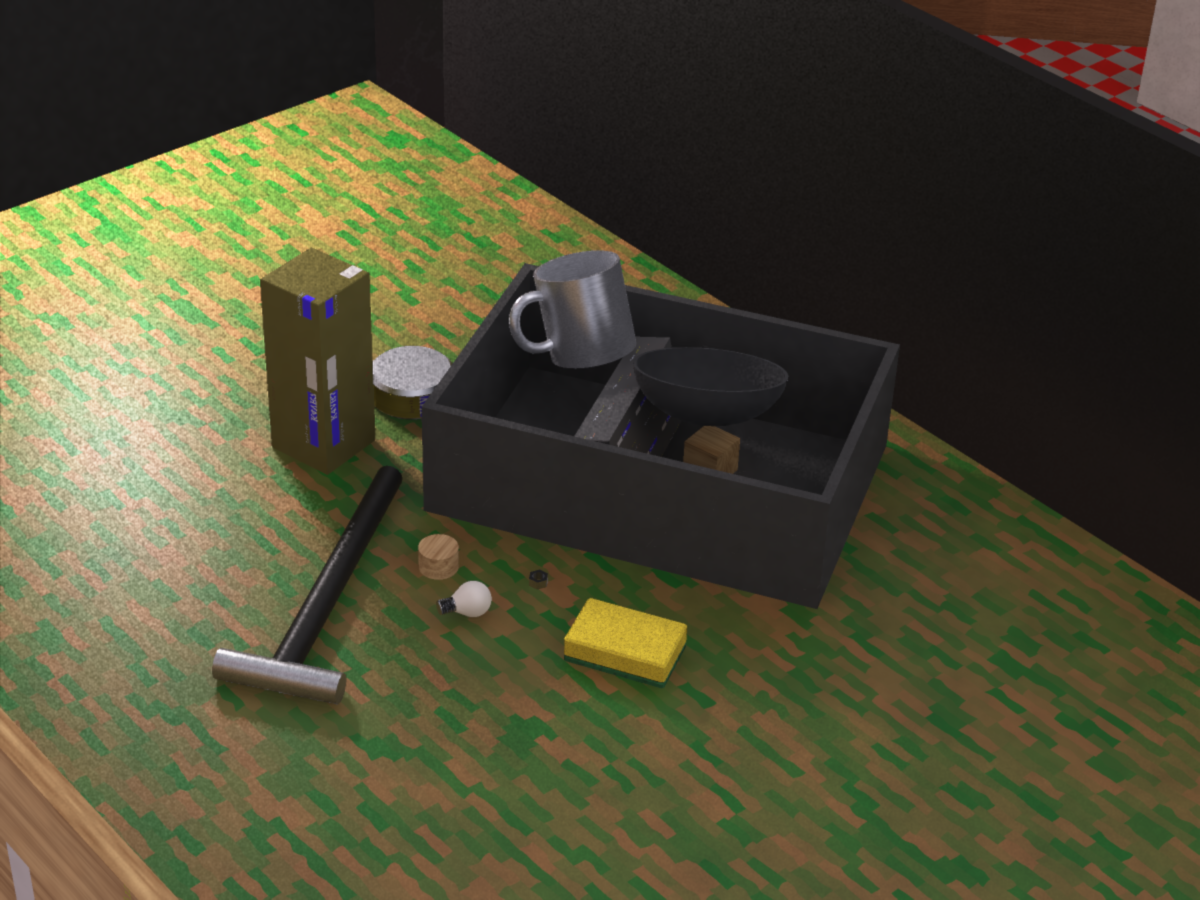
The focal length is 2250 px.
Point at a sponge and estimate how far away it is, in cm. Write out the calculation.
Location: (625, 643)
Edges: (571, 627), (679, 657)
Span in the image = sqrt((679 - 571)^2 + (657 - 627)^2) = 112 px
Real span: about 9.7 cm
Distance = focal length * real span / span in the image = 2250 * 9.7 / 112 = 194.9 cm
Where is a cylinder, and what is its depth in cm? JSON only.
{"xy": [438, 556], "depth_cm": 201.3}
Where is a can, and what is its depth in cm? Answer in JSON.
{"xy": [407, 379], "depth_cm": 220.8}
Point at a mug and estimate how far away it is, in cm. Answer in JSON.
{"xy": [579, 310], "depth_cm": 210.7}
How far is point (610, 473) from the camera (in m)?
1.998
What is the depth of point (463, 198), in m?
2.553
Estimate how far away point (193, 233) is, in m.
2.476
